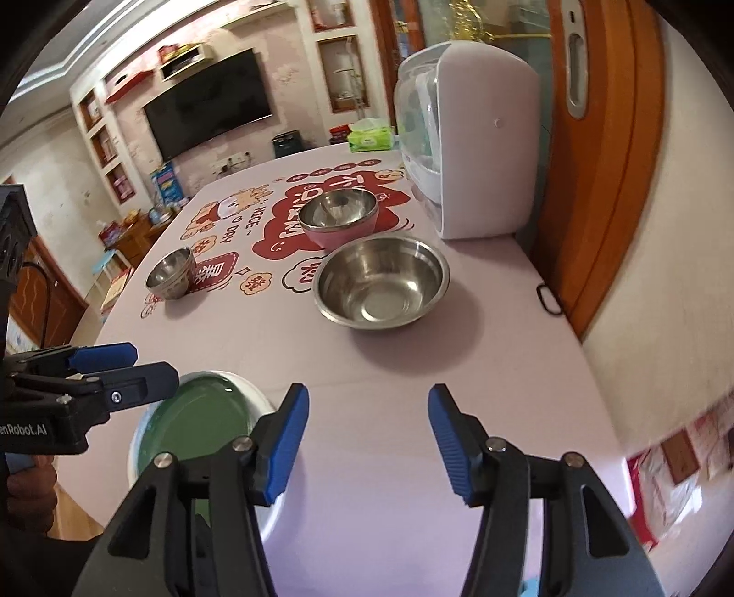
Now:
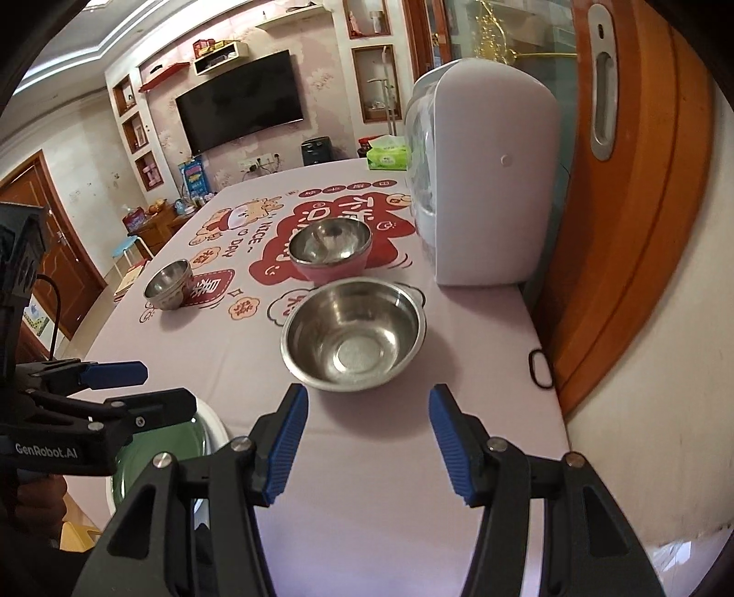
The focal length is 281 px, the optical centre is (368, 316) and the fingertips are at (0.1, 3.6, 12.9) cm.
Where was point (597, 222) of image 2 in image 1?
[580, 168]
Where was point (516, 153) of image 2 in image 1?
[506, 116]
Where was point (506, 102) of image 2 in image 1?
[495, 75]
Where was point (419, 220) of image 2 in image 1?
[420, 184]
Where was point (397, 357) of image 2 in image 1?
[422, 301]
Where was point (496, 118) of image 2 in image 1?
[488, 89]
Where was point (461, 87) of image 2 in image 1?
[457, 65]
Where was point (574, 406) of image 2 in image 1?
[585, 327]
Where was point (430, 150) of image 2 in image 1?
[431, 119]
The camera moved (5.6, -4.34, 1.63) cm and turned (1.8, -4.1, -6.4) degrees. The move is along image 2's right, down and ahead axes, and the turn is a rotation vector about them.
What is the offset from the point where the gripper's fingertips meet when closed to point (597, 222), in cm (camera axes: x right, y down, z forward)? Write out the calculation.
Same point in image 1: (580, 168)
Lens distortion: too large to triangulate
Depth: about 17.9 cm
Right of the camera: about 20.6 cm
Down from the camera: about -8.5 cm
From the fingertips = (right, down, depth) - fingertips = (20.6, -8.5, 17.9) - (0.1, 3.6, 12.9) = (20.5, -12.1, 5.0) cm
Is that point where the fingertips would close? no
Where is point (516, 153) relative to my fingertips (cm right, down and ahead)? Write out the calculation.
Same point in image 1: (506, 116)
Lens distortion: too large to triangulate
Depth: about 21.1 cm
Right of the camera: about 14.3 cm
Down from the camera: about -15.9 cm
From the fingertips = (right, down, depth) - fingertips = (14.3, -15.9, 21.1) - (0.1, 3.6, 12.9) = (14.2, -19.5, 8.2) cm
Is that point where the fingertips would close? no
